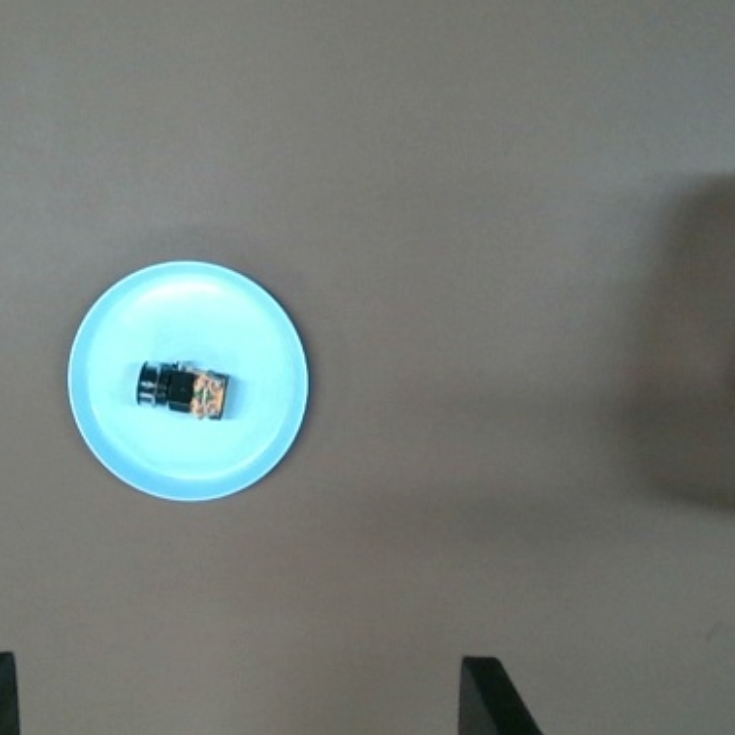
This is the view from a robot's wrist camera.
- Estimate the vertical offset, in the end effector's frame, from the end-effector axis to the orange switch.
- Up by 42 millimetres.
- How much farther forward along the gripper's pointing direction is the blue plate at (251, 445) than the fingertips?
- ~436 millimetres.
- How far should you strafe to line up with the orange switch?
- Left by 66 millimetres.
- How far past the fingertips, in the pointing direction, is the orange switch?
- ~409 millimetres.
